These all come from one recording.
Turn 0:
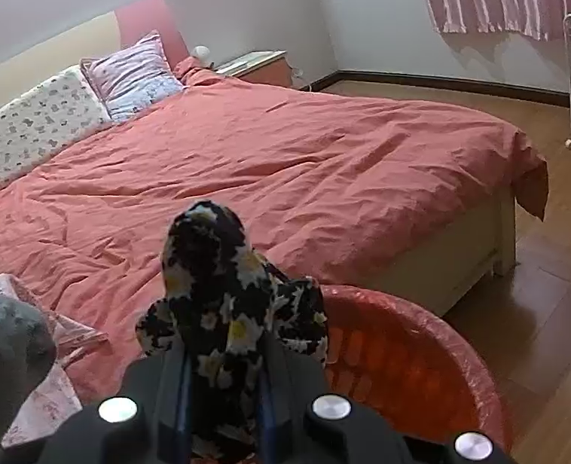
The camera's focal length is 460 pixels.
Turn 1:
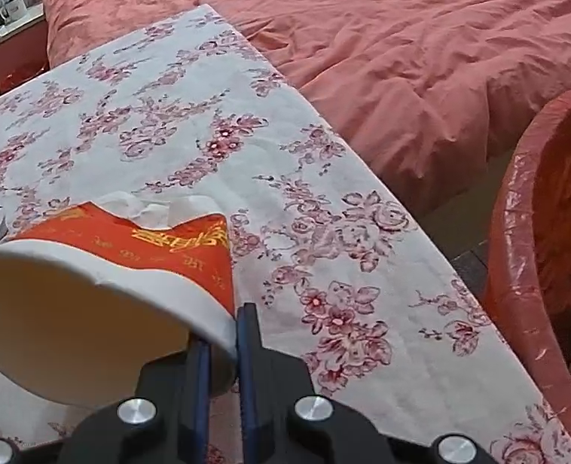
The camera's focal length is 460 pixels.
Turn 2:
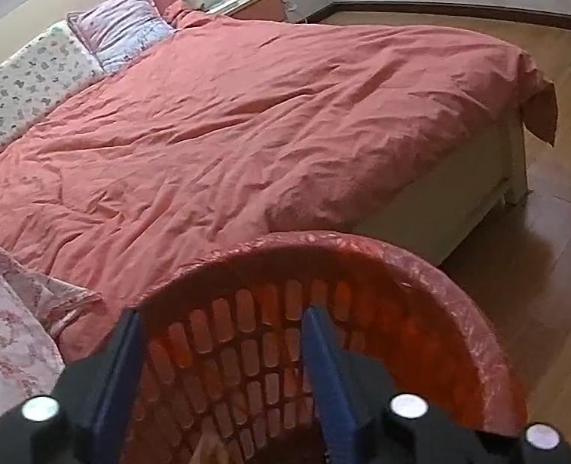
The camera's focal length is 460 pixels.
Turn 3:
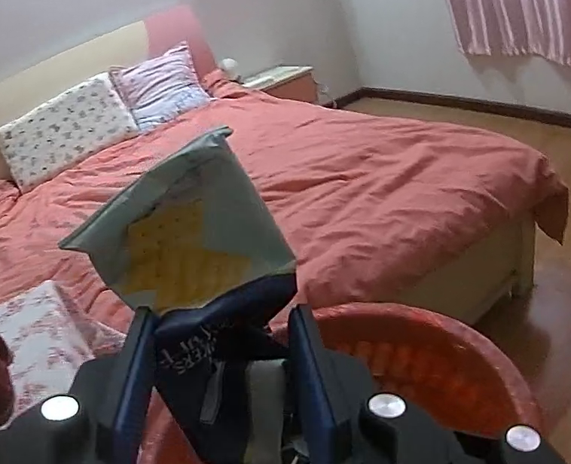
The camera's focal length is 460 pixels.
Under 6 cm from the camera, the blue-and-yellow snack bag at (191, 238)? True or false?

False

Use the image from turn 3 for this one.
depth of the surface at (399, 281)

Around 85 cm

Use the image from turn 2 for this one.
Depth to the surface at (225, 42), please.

Around 168 cm

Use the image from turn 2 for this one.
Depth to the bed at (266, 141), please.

Around 93 cm

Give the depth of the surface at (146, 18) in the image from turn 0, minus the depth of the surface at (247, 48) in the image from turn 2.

79 cm

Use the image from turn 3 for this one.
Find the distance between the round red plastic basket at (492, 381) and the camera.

Around 29 cm

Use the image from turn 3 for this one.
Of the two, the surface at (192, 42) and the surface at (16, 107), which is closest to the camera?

The surface at (16, 107)

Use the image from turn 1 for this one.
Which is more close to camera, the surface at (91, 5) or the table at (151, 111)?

The table at (151, 111)

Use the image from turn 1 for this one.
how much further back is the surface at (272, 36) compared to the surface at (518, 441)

Around 77 cm

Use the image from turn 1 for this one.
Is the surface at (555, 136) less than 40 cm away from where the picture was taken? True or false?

True

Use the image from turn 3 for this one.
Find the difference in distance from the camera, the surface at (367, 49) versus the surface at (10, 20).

Around 109 cm

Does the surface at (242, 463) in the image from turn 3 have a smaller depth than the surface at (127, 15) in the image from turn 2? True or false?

True

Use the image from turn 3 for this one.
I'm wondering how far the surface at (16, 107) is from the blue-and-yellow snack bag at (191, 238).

Around 242 cm

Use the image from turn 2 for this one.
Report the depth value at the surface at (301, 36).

Around 142 cm

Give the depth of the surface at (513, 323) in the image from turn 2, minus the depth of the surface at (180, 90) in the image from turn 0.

-127 cm

